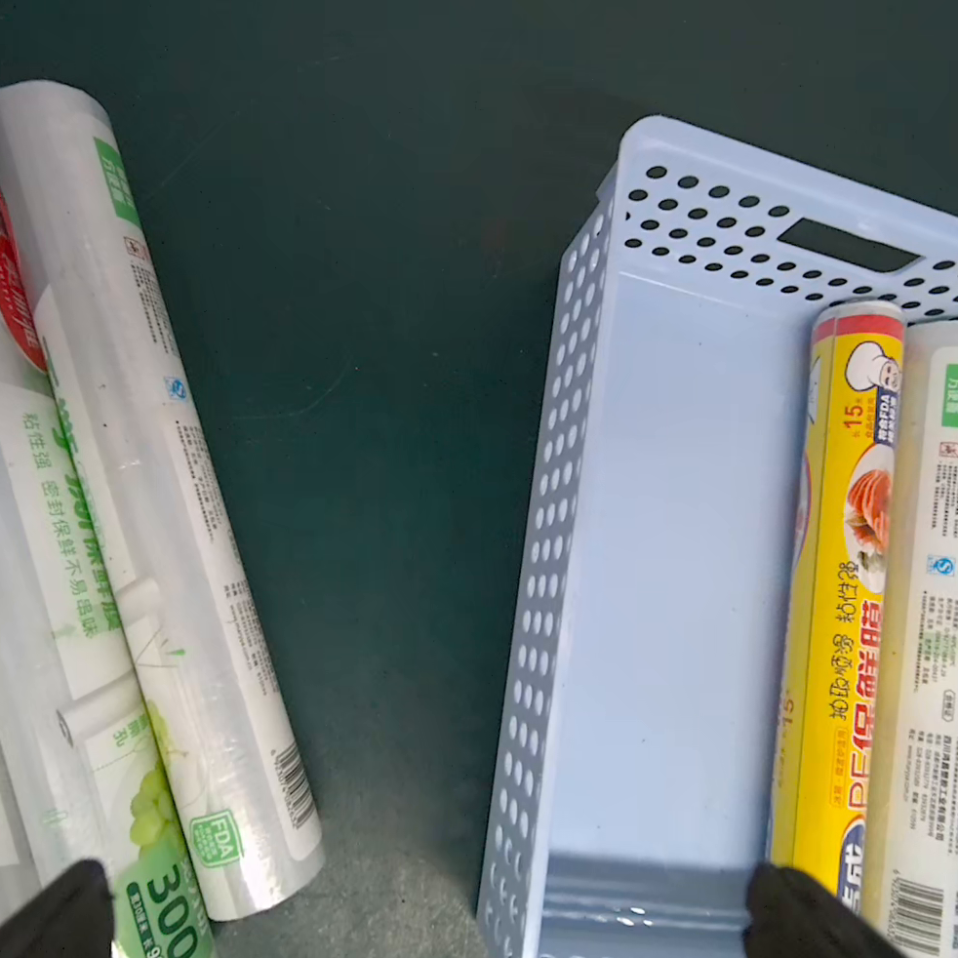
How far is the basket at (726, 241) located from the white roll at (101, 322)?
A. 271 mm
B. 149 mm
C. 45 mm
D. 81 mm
A.
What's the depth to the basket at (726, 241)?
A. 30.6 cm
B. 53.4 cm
A.
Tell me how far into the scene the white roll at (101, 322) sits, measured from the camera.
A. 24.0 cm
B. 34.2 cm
A.
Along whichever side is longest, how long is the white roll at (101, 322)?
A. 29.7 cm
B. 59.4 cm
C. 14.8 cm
A.
